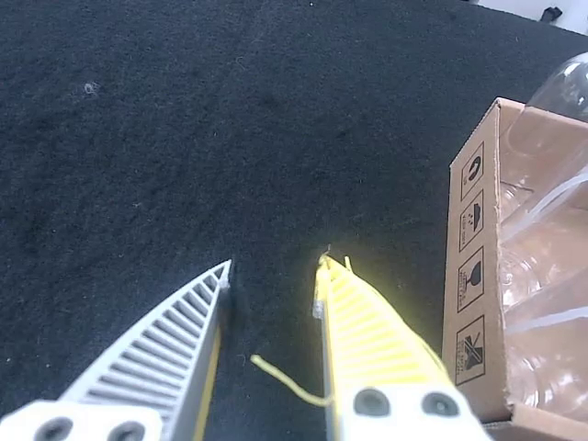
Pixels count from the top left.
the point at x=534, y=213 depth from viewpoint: 202 millimeters.
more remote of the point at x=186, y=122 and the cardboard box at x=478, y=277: The point at x=186, y=122.
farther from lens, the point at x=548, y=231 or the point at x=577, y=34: The point at x=577, y=34.
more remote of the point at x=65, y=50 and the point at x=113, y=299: The point at x=65, y=50.
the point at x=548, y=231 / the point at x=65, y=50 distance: 294 millimeters.
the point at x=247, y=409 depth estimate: 152 millimeters.
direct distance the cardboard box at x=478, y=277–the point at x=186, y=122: 165 millimeters.
